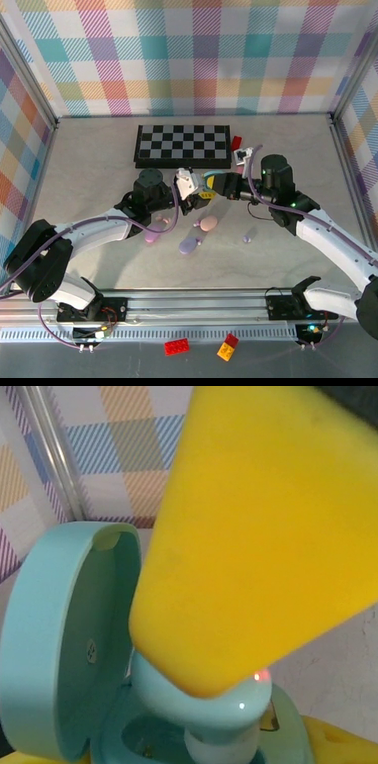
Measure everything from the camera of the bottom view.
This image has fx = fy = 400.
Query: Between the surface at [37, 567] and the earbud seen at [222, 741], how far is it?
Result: 36mm.
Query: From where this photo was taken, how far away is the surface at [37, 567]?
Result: 56mm.
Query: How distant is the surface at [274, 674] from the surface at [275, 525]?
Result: 357mm.
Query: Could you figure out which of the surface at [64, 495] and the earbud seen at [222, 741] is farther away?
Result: The surface at [64, 495].
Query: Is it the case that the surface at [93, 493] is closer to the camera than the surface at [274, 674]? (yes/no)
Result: No.
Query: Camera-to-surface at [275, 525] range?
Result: 39mm.
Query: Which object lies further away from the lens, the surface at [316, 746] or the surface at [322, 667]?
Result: The surface at [322, 667].
